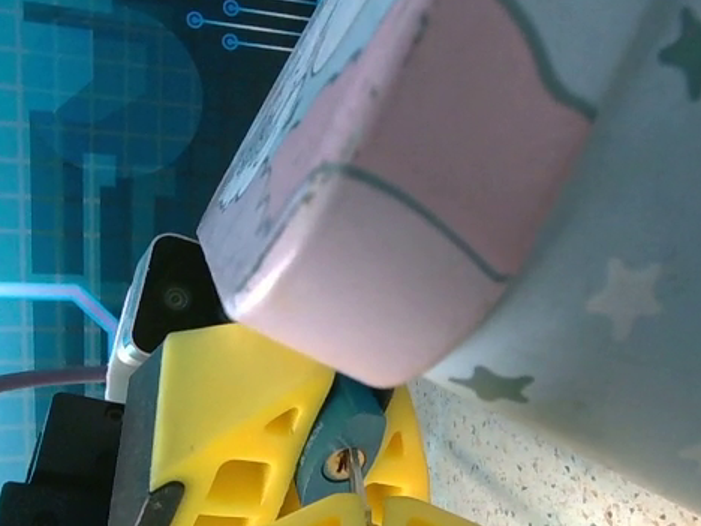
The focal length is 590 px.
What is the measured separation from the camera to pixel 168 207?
683 millimetres

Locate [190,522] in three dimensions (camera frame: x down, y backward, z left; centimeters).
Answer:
(4.7, -10.5, 2.9)

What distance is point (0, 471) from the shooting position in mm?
657

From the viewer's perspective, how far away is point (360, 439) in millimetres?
103

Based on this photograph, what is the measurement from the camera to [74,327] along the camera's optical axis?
0.67 meters

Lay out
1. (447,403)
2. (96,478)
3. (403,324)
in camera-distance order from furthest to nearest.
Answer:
1. (447,403)
2. (96,478)
3. (403,324)

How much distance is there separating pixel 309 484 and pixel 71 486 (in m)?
0.07

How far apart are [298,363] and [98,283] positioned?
62.7cm

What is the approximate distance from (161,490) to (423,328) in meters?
0.06

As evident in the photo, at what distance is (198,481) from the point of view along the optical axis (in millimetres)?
102

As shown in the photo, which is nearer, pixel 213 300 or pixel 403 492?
pixel 403 492

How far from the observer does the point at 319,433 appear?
0.10m

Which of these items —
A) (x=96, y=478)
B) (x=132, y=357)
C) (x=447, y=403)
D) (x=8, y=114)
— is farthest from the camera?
(x=8, y=114)

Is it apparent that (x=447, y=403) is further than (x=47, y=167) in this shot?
No

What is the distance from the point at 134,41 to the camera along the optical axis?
66.1 centimetres

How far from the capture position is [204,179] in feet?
2.27

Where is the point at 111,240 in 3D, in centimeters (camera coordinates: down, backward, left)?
(-2.4, -67.0, 26.8)

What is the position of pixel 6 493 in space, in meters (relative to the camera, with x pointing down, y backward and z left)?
(0.055, -0.137, 0.082)

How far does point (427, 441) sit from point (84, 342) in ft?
1.63

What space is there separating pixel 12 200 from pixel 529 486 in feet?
2.05

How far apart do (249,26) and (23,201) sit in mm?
316

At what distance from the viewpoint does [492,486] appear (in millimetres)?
241

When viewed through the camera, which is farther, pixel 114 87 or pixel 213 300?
pixel 114 87
